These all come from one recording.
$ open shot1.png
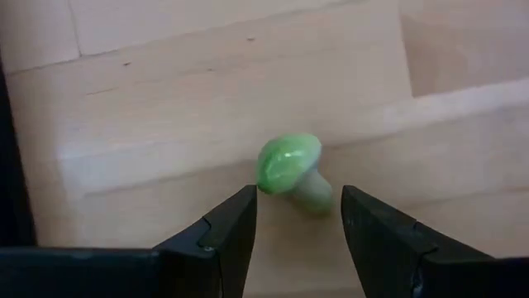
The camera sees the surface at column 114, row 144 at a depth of 12.8 cm.
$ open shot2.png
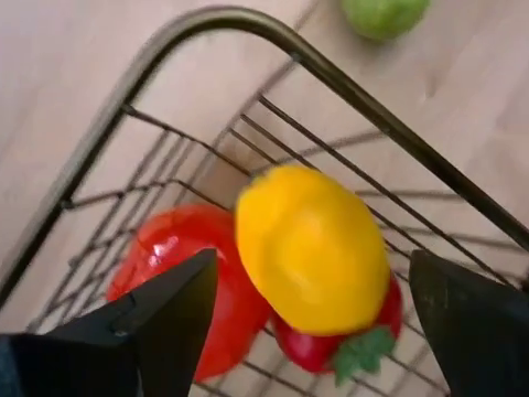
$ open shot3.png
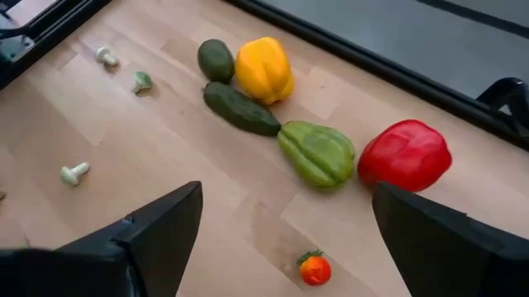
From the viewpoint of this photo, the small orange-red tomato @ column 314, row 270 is 27.6 cm away.
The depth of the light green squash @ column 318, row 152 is 29.8 cm.
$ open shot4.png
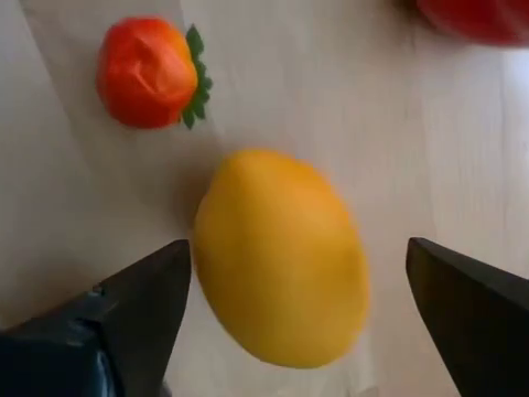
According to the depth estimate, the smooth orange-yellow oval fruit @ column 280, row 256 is 10.3 cm from the camera.
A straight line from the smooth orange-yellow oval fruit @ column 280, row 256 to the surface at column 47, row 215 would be 8.9 cm long.
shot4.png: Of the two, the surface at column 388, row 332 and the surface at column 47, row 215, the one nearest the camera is the surface at column 47, row 215.
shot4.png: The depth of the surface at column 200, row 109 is 14.1 cm.
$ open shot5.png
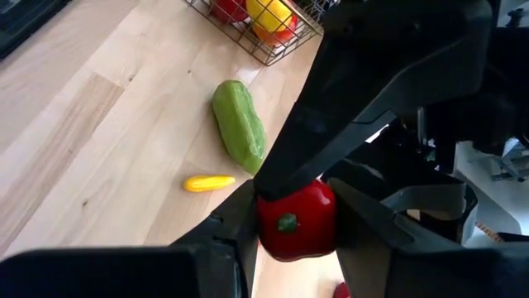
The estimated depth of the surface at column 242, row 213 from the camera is 7.6 cm.
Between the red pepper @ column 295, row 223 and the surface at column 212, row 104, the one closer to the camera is the red pepper @ column 295, row 223.
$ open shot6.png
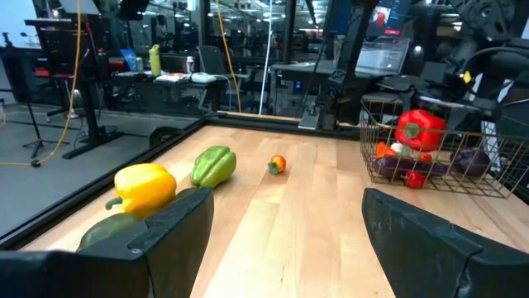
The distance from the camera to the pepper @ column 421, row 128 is 47.6 cm.
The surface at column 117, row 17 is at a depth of 346.7 cm.
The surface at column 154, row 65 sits 233.7 cm from the camera.
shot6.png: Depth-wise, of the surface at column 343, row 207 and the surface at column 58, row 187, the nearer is the surface at column 343, row 207.
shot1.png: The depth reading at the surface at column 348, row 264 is 8.5 cm.
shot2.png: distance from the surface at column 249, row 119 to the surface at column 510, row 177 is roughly 18.5 cm
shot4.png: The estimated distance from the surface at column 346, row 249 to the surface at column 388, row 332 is 11.9 cm.
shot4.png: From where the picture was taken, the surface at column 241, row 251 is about 10.5 cm away.
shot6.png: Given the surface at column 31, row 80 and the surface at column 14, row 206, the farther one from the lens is the surface at column 31, row 80.
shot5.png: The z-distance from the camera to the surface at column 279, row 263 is 35.0 cm.
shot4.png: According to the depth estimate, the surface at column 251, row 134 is 15.0 cm from the camera.
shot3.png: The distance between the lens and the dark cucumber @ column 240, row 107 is 36.6 cm.
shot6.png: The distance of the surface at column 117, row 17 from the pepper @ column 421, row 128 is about 411.1 cm.
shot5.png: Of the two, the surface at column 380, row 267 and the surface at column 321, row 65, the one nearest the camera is the surface at column 380, row 267.
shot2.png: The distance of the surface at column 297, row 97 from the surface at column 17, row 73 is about 14.6 cm.
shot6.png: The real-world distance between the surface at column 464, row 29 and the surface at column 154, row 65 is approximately 234.9 cm.
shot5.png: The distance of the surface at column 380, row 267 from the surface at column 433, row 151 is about 9.7 cm.
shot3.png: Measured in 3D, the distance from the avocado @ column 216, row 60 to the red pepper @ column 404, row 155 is 27.6 cm.
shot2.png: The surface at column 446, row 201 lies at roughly 23.7 cm from the camera.
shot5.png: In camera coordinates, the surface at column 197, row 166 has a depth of 32.8 cm.
